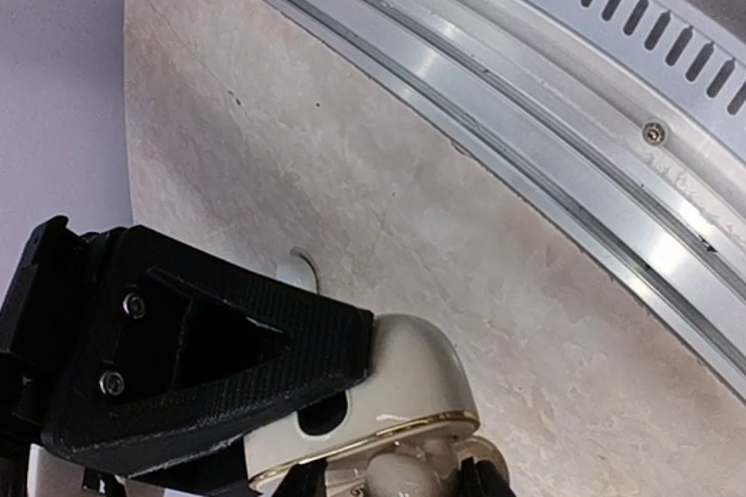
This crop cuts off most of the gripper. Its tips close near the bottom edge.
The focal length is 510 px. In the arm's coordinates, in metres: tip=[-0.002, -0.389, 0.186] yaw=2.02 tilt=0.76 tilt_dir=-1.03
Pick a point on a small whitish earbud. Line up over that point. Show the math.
Small whitish earbud: pixel (413, 479)
Spot straight below the gripper: (390, 483)
Error right in the image ~ 0.006 m
Error up in the image ~ 0.007 m
Image right, in the arm's axes = (cos(yaw), sin(yaw)) = (cos(2.02), sin(2.02)) = (-0.434, 0.901)
Image up, in the arm's axes = (-sin(yaw), cos(yaw)) = (-0.901, -0.434)
Move = error right * image right + error up * image up = 0.006 * (-0.434, 0.901) + 0.007 * (-0.901, -0.434) = (-0.009, 0.002) m
Target = tip + move = (-0.002, -0.389) + (-0.009, 0.002) = (-0.011, -0.387) m
Distance to move = sqrt((-0.009)**2 + 0.002**2) = 0.009 m
Lined up already (within 0.02 m)? 0.009 < 0.02, so yes
